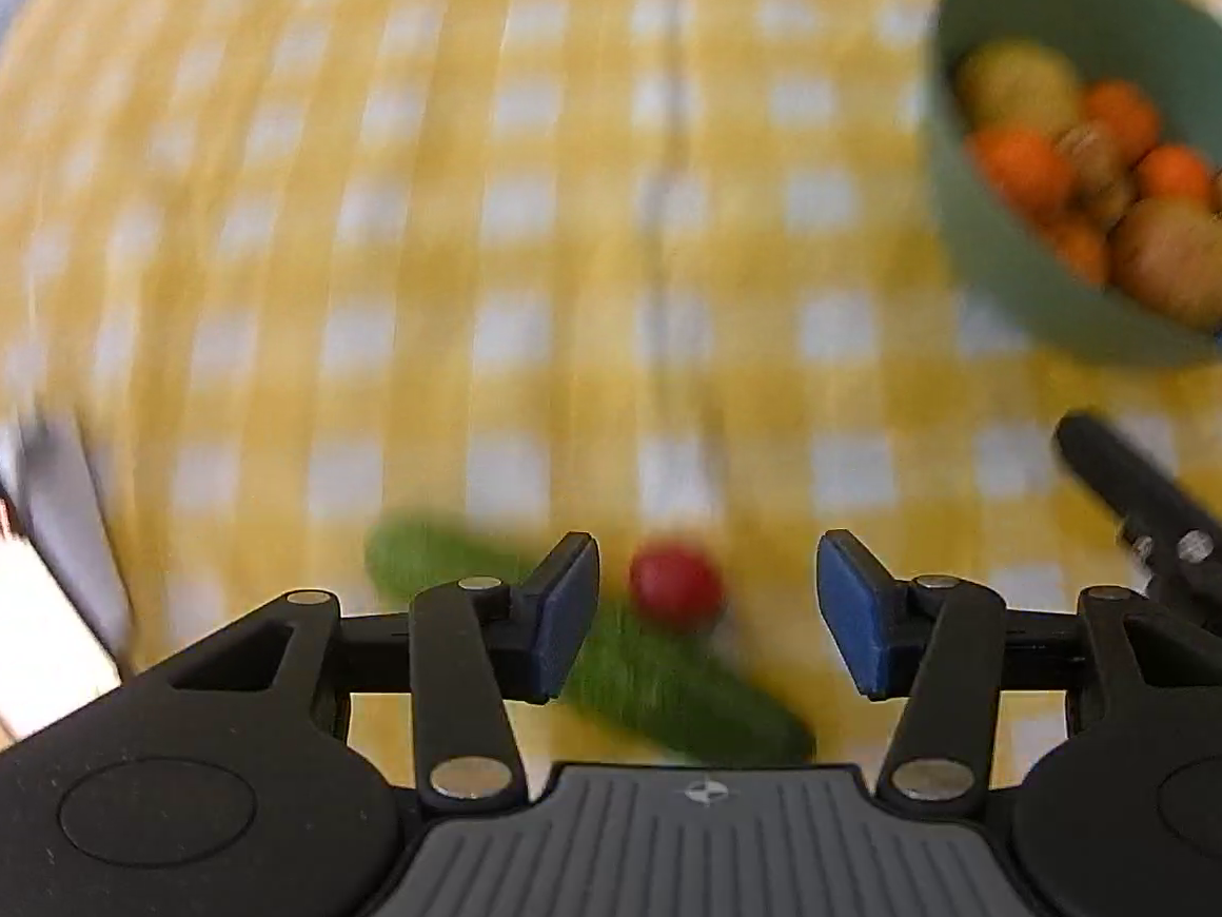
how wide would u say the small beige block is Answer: I don't see a small beige block.
How far into the scene is the small red tomato, counting from the camera? Answer: The camera is 9.3 inches from the small red tomato.
Give the pixel coordinates of the green cucumber. Answer: column 682, row 687
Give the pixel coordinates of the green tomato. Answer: The camera can't see the green tomato from here.
